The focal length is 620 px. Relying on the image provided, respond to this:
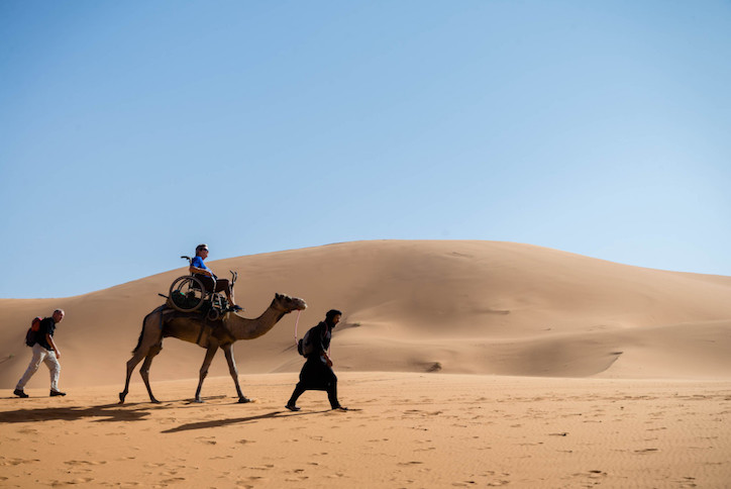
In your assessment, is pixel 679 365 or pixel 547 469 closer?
pixel 547 469

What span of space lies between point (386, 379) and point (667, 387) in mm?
7729

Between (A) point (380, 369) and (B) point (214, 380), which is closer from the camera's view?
(B) point (214, 380)

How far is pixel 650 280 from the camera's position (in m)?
45.6

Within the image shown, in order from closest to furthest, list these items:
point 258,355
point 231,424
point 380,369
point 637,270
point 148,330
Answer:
point 231,424 → point 148,330 → point 380,369 → point 258,355 → point 637,270

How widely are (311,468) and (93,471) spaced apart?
90.4 inches

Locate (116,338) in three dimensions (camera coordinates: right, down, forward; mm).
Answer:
(-16268, 6171, 40438)

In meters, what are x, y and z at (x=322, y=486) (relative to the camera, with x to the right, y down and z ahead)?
(-0.40, 2.27, 5.80)

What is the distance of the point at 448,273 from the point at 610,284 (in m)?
11.0

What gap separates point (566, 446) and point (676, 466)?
1.32m

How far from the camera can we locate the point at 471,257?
5019 centimetres

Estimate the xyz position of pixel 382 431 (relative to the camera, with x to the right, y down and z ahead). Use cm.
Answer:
(22, 252, 834)

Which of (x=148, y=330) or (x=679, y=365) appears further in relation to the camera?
(x=679, y=365)

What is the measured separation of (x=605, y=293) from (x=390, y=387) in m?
28.6

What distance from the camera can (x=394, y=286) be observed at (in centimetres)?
4416

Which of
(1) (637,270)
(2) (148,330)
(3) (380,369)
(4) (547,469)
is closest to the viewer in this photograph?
(4) (547,469)

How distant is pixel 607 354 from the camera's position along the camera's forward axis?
24.4 metres

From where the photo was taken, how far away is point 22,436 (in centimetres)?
825

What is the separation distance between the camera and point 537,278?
4306 centimetres

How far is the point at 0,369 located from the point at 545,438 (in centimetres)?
3764

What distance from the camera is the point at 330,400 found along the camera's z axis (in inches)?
418

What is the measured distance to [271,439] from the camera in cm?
802

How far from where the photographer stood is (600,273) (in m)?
46.0
